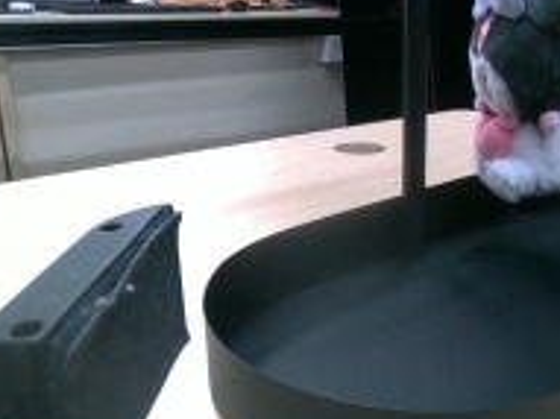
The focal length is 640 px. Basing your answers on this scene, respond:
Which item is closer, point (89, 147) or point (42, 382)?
point (42, 382)

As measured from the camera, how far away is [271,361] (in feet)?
0.813

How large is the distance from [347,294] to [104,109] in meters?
1.253

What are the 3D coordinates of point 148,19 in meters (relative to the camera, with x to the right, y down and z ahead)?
(-0.272, -0.401, 1.374)

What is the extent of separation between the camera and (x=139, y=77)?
4.802ft

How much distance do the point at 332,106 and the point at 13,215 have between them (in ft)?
4.421

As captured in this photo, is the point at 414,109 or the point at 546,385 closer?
the point at 546,385

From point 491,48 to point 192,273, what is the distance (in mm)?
191

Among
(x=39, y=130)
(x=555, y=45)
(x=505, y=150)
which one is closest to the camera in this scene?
(x=555, y=45)

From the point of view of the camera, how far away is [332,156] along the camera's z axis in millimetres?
561

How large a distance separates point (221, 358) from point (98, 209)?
0.275 metres

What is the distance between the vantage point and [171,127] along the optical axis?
5.010 ft

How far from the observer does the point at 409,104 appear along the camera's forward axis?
30.9 cm

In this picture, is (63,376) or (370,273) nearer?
(63,376)

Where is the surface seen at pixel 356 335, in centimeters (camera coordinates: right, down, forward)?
(3.2, 5.2, 26.4)

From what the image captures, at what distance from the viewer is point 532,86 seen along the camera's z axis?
0.966 feet

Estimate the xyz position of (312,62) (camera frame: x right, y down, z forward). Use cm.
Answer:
(8.8, -38.3, 166.1)

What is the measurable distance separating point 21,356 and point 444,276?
0.879 feet

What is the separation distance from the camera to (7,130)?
137.8 cm

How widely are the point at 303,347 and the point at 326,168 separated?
0.945 ft

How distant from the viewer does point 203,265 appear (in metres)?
0.355

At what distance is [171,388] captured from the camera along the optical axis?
240mm

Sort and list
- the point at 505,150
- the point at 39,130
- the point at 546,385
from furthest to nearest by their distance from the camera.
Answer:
the point at 39,130 → the point at 505,150 → the point at 546,385
